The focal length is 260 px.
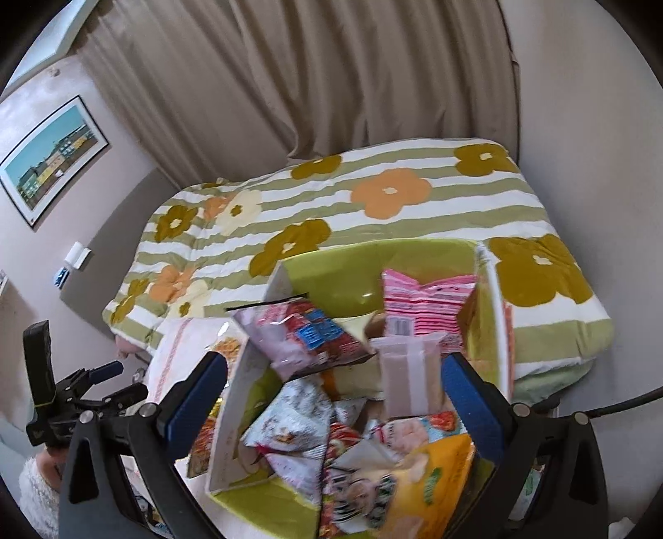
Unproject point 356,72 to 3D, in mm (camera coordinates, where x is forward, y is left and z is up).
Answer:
(891, -114, 986)

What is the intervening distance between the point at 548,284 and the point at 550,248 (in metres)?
0.13

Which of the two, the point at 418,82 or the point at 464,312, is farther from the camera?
the point at 418,82

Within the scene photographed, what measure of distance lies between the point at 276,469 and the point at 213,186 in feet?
5.27

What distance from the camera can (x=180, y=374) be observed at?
42.5 cm

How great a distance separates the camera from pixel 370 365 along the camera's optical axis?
0.911ft

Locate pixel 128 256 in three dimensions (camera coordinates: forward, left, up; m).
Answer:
(1.103, 1.154, 0.153)

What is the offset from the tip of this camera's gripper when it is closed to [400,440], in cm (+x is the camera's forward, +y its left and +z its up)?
(7.0, -6.3, -11.0)

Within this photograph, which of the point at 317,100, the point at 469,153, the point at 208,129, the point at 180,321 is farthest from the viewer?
the point at 208,129

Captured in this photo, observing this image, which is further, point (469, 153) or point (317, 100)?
point (317, 100)

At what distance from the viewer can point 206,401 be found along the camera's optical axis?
81 mm

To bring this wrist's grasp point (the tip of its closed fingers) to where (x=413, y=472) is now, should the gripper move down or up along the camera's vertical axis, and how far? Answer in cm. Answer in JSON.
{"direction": "down", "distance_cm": 7.5}

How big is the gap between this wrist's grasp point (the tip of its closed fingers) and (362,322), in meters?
0.18

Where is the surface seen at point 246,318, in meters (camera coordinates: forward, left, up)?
(0.245, 0.086, -0.035)

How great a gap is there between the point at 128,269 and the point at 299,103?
126.3cm

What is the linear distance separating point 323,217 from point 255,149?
804 mm

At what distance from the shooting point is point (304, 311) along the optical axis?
0.790 ft

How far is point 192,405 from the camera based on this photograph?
72mm

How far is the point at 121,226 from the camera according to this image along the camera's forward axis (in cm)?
108.5

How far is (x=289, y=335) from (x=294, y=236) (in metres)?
0.64

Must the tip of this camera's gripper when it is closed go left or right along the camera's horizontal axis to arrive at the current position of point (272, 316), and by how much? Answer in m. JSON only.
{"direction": "left", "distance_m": 0.058}

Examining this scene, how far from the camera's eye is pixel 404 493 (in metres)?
0.11

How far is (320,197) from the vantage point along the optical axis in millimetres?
925

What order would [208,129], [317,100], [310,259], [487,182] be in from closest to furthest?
[310,259]
[487,182]
[317,100]
[208,129]

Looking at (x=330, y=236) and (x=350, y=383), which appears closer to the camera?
(x=350, y=383)

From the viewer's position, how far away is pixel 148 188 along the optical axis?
1.27 m

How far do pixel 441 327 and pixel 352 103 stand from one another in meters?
1.21
